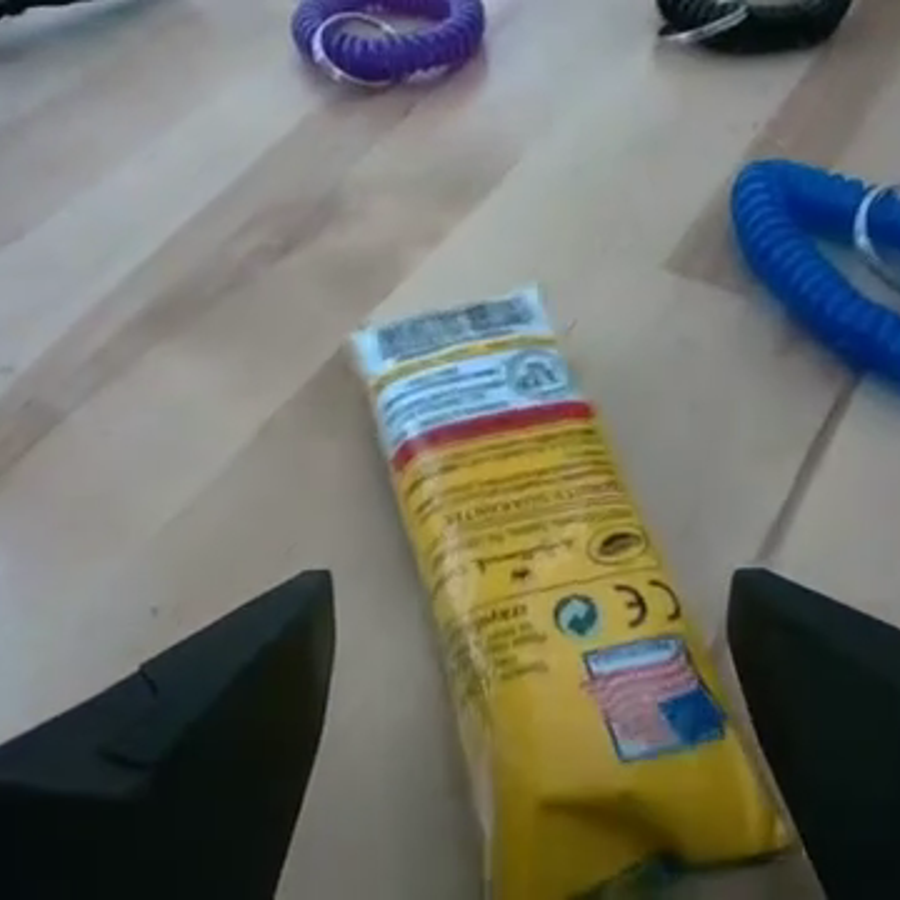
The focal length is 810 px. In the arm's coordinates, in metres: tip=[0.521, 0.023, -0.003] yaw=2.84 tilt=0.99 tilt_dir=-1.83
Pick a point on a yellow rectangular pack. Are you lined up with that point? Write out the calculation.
Yellow rectangular pack: pixel (546, 623)
Going straight down, the gripper lands at: (539, 599)
Offset right in the image: about 0.000 m
Offset up in the image: about -0.007 m
Image right, in the arm's axes = (cos(yaw), sin(yaw)) = (cos(2.84), sin(2.84)) = (-0.955, 0.297)
Image up, in the arm's axes = (-sin(yaw), cos(yaw)) = (-0.297, -0.955)
Move = offset right * image right + offset up * image up = 0.000 * (-0.955, 0.297) + (-0.007) * (-0.297, -0.955) = (0.002, 0.007) m
Goal = tip + move = (0.521, 0.023) + (0.002, 0.007) = (0.523, 0.030) m
Distance to move = sqrt(0.002^2 + 0.007^2) = 0.007 m
Lined up (within 0.02 m)? 0.007 < 0.02, so yes
